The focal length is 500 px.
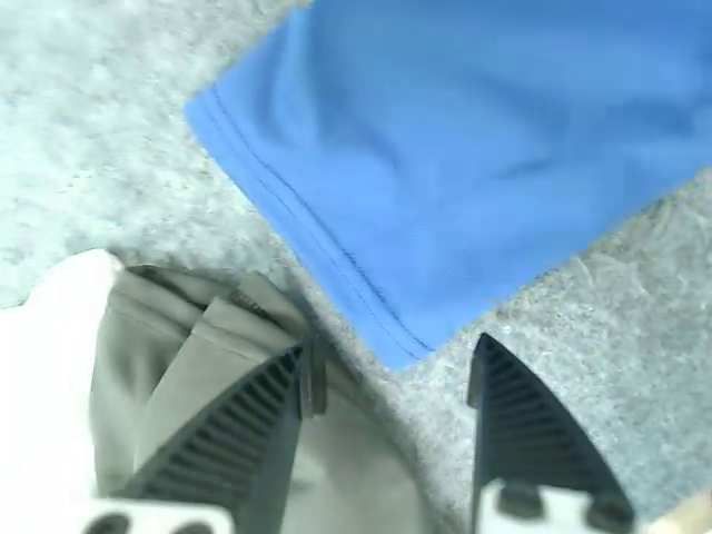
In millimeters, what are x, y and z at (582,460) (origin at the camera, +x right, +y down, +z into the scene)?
(38, 32, 84)

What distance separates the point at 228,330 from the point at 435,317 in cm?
9.2

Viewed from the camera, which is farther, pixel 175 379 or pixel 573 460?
pixel 175 379

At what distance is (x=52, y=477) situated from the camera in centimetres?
24.5

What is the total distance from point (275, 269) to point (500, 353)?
140mm

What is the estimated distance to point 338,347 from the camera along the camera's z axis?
0.806ft

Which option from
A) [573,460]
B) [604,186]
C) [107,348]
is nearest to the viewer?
[573,460]

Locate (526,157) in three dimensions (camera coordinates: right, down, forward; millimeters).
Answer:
(72, -46, 210)

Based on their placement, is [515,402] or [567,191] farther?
[567,191]

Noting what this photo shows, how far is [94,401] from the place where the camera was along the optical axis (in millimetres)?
232

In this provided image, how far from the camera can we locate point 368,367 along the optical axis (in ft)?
0.808

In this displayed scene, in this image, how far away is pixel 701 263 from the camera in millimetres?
212

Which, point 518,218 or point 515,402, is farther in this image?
point 518,218

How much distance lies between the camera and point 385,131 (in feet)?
0.705

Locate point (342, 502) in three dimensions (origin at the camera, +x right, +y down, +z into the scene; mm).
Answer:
(-5, 100, 215)

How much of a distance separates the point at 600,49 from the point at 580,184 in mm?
51

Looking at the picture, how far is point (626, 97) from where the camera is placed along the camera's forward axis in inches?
7.70

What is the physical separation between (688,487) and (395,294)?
0.551 ft

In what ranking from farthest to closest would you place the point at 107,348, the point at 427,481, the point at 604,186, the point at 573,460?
the point at 427,481
the point at 107,348
the point at 604,186
the point at 573,460

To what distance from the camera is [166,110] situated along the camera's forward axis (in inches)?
8.91

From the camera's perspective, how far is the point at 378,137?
216mm

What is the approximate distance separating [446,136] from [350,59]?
5.1 cm

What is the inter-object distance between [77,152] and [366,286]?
0.150 meters
